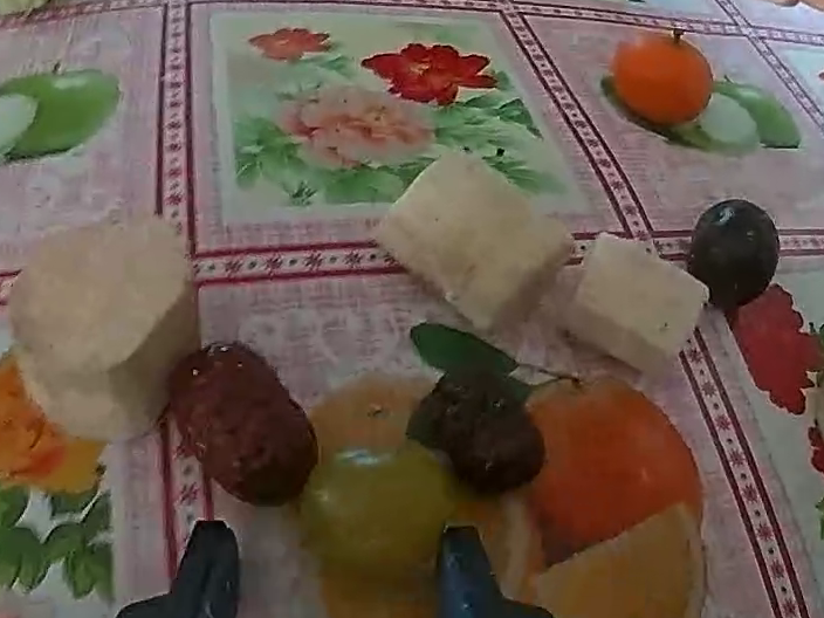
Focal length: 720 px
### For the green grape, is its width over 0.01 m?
Yes.

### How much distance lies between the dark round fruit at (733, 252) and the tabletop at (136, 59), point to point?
0.178 m.

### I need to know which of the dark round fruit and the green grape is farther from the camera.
The dark round fruit.

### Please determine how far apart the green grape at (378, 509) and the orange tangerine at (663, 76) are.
0.166 m.

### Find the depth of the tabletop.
0.203 m.

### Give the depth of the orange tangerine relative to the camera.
0.196 m.

